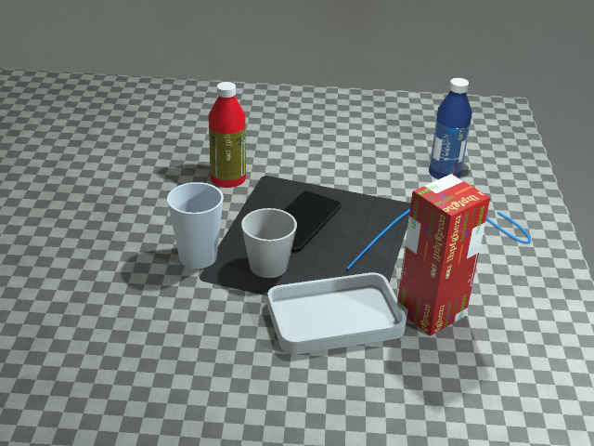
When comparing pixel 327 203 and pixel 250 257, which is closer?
pixel 250 257

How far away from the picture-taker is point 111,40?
3.69 metres

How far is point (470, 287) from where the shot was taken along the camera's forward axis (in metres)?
1.13

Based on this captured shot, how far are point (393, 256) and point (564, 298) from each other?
0.848 feet

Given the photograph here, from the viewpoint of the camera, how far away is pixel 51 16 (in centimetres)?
388.8

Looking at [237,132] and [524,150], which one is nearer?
[237,132]

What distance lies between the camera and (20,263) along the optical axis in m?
1.23

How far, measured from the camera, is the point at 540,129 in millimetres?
3152

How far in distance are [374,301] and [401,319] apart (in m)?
0.06

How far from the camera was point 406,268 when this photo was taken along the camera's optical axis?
3.665 ft

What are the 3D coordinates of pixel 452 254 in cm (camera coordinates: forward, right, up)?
(105.6, 19.9, -4.0)

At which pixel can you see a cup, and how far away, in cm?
(268, 252), 117.8 cm

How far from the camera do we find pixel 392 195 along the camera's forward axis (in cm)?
140.5

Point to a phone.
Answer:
(310, 216)

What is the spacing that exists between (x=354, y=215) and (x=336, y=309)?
23.9cm

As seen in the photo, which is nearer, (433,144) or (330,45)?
(433,144)

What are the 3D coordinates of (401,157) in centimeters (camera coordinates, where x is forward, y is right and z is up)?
(150.7, 19.1, 12.0)

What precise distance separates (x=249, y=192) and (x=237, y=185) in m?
0.03

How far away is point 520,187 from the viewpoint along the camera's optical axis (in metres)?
1.44
